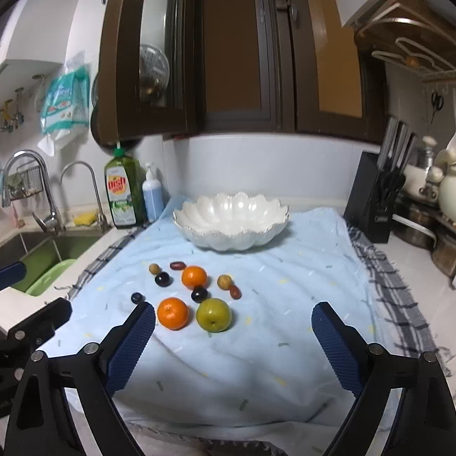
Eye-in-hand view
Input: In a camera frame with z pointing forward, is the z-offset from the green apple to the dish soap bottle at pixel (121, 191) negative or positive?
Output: positive
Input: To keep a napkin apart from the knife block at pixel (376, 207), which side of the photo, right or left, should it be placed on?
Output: left
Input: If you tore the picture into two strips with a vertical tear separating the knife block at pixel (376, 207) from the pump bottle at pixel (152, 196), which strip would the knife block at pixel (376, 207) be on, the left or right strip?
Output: right
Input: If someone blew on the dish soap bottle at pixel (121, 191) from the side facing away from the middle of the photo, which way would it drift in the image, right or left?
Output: right
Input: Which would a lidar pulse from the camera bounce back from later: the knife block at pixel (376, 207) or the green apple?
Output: the knife block
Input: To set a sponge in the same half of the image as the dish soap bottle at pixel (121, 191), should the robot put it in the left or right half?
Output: left
